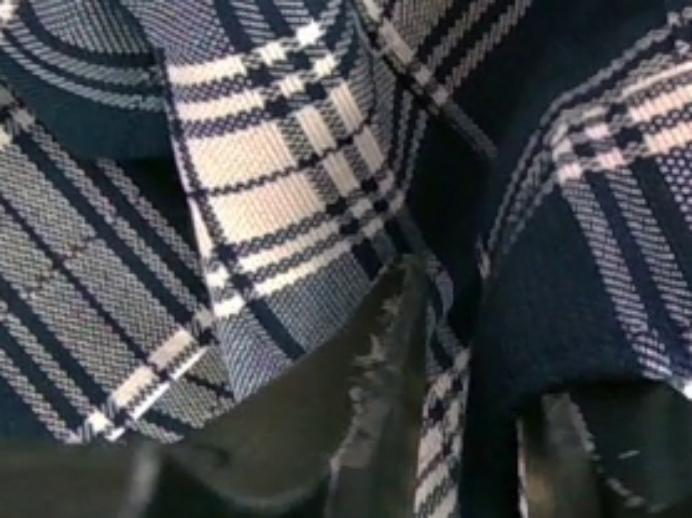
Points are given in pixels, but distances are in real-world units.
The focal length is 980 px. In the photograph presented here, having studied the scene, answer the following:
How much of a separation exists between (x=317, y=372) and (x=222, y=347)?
0.055 metres

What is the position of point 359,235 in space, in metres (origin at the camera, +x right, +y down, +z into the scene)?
(0.002, -0.004, 0.144)

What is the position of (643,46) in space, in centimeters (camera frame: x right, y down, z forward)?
(3.7, -2.7, 11.6)

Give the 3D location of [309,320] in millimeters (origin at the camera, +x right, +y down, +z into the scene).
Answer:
(-5, 8, 146)

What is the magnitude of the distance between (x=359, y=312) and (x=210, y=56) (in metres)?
0.040

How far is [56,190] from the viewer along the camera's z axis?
17.5 cm

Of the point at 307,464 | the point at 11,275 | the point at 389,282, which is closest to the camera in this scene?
the point at 307,464

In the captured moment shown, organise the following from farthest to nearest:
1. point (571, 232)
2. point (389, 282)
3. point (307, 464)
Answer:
point (389, 282)
point (571, 232)
point (307, 464)

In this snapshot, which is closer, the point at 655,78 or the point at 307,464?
the point at 307,464

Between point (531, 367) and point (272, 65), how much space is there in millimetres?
55

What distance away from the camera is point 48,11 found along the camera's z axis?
0.455 ft

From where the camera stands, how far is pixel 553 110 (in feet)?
0.397

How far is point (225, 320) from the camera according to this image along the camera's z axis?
148 millimetres

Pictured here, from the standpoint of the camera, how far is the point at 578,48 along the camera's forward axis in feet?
0.416

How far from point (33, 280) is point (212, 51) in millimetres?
69

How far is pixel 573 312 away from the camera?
0.103 m

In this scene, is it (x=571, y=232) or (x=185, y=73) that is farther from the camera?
(x=185, y=73)

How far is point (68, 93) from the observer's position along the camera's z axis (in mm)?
152

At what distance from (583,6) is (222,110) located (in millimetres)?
52

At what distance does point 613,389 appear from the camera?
0.295 feet

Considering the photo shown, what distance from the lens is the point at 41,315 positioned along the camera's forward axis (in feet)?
0.588

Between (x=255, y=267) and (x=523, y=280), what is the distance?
48 mm

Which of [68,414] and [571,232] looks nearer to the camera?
[571,232]
